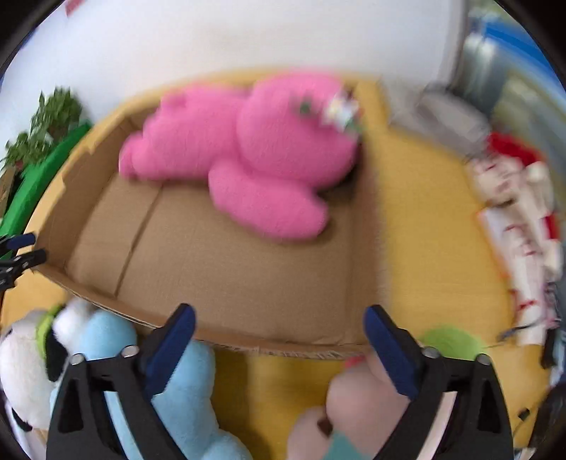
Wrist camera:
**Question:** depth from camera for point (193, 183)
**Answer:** 278 millimetres.

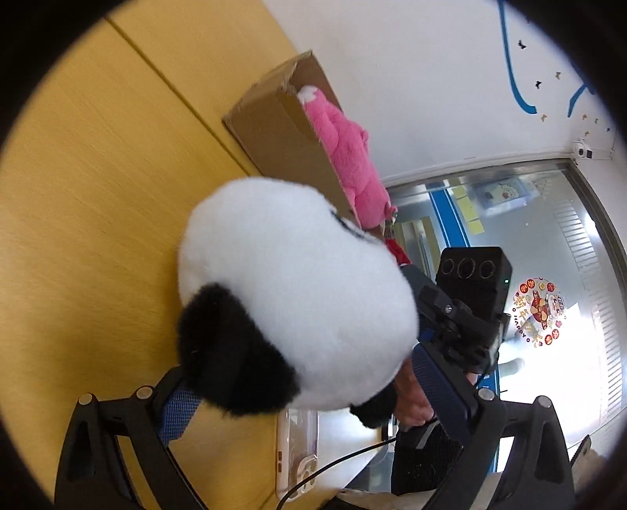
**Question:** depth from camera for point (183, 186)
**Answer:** 142 millimetres.

